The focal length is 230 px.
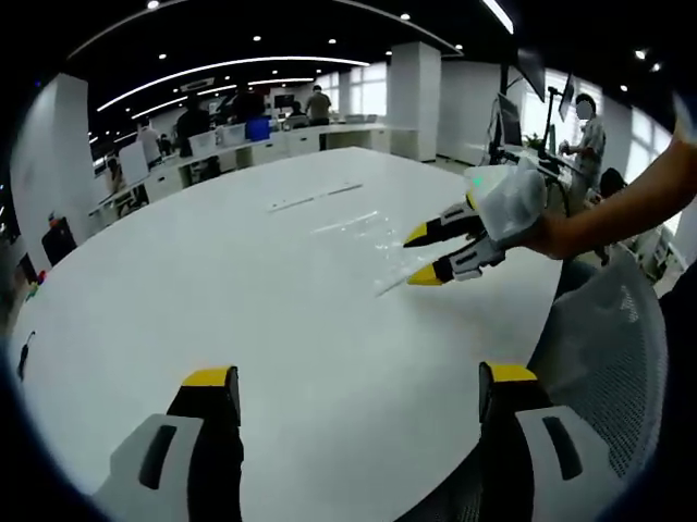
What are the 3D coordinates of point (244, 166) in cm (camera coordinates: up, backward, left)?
(115.0, -238.2, 132.4)

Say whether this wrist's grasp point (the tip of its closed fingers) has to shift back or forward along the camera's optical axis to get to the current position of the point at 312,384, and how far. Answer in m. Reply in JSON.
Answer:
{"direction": "forward", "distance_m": 0.086}

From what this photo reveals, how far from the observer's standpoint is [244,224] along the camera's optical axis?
49.0 centimetres

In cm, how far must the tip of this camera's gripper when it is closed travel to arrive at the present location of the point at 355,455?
12.2

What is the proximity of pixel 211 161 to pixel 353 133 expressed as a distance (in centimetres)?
225.2

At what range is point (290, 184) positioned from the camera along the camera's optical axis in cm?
71.1

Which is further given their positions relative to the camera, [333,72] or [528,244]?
[333,72]

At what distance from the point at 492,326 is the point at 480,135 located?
16.156 feet

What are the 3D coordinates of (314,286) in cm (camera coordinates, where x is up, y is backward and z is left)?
(-3.5, -32.8, 5.8)

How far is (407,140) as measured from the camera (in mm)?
4070

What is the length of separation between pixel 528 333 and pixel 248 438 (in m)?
0.36

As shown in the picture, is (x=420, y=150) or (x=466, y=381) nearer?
(x=466, y=381)

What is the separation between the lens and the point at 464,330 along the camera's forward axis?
259 mm

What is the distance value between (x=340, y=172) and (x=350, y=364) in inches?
28.55

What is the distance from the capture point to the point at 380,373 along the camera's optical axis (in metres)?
0.22

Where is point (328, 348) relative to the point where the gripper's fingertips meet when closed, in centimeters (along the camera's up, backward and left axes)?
(-4.6, -12.2, 2.7)

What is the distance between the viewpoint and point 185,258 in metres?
0.39

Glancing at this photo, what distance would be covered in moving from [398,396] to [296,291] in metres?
0.20

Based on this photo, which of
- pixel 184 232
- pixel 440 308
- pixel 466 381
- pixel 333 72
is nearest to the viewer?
pixel 466 381

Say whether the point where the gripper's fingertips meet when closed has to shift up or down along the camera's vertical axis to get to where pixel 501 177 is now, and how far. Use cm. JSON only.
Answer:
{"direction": "up", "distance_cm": 12.6}

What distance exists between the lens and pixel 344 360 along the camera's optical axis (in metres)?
0.23

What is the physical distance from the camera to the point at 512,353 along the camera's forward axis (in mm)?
221

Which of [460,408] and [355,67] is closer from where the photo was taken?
[460,408]

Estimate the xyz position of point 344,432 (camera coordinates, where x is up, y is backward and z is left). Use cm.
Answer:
(-15.6, -17.0, 0.9)

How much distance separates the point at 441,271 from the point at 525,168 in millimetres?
157

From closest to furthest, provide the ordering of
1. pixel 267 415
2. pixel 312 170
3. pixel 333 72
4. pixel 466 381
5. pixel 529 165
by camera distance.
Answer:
pixel 529 165 < pixel 267 415 < pixel 466 381 < pixel 312 170 < pixel 333 72

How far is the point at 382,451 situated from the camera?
0.15 metres
